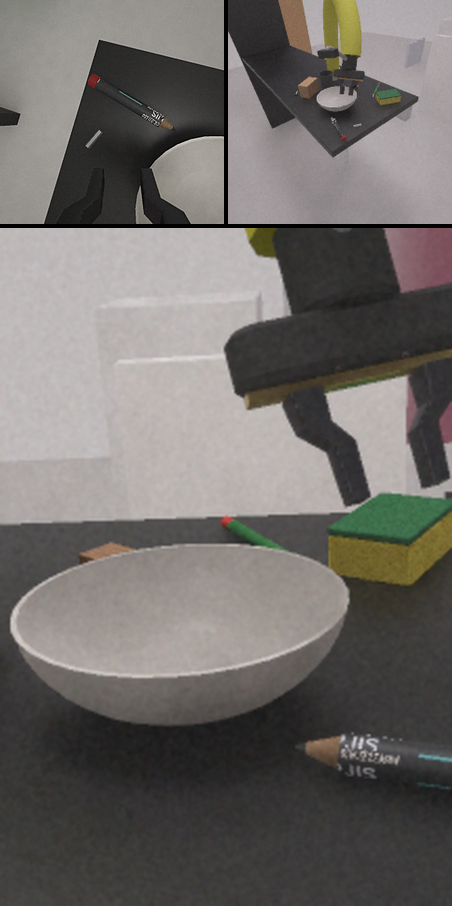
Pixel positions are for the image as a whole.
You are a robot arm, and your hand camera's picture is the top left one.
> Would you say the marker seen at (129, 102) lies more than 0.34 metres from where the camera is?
Nope
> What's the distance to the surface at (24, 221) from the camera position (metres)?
1.31
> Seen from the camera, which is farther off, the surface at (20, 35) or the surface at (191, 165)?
surface at (20, 35)
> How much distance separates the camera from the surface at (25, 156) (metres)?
1.32
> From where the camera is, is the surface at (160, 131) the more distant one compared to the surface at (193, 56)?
Nope
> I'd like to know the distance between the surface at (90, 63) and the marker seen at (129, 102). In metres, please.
1.08
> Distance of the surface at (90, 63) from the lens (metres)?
1.26
